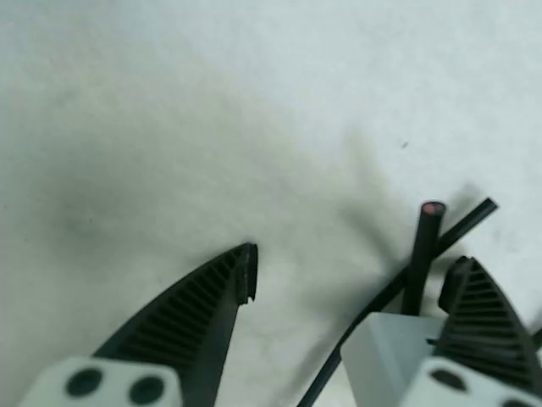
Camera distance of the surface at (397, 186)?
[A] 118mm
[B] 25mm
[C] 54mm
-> A
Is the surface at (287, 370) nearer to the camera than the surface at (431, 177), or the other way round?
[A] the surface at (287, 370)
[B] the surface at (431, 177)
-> B
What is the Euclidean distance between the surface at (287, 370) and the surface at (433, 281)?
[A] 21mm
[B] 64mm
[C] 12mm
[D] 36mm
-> B
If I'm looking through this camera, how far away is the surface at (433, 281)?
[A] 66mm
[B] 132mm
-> B
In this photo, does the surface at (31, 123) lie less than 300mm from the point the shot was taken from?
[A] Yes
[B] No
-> A
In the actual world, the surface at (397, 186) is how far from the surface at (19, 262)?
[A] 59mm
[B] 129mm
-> B
